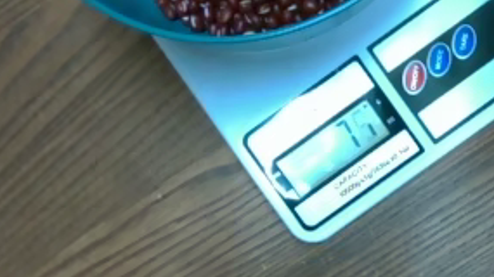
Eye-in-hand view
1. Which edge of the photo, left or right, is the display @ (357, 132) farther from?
Left.
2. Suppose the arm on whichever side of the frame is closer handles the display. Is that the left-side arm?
No.
